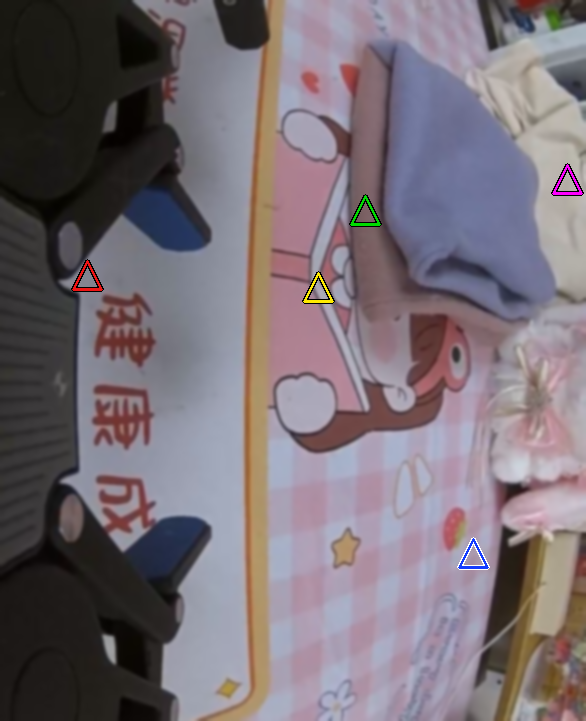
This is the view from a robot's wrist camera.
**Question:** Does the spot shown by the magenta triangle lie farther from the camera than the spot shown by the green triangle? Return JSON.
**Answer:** {"answer": true}

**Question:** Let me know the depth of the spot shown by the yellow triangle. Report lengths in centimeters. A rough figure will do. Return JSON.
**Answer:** {"answer_cm": 26}

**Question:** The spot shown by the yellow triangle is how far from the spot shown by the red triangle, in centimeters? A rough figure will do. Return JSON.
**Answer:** {"answer_cm": 13}

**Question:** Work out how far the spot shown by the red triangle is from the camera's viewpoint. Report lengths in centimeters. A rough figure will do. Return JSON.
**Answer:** {"answer_cm": 17}

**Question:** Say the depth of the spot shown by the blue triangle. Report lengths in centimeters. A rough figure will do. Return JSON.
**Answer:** {"answer_cm": 38}

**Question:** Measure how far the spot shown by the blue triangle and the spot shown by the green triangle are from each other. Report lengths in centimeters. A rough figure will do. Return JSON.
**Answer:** {"answer_cm": 31}

